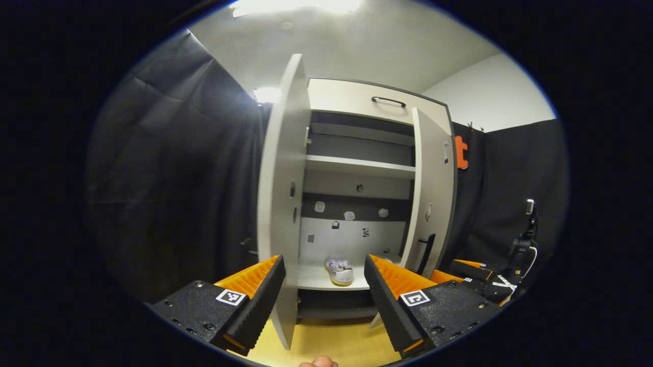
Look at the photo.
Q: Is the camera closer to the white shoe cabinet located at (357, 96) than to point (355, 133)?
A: Yes
